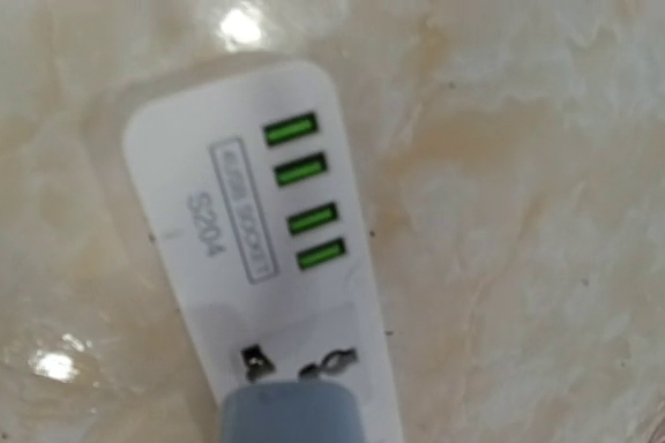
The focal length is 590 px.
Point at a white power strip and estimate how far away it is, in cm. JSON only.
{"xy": [240, 166], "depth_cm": 12.6}
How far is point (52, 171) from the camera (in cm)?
14.1
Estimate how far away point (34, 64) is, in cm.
12.9
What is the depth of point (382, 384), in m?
0.16
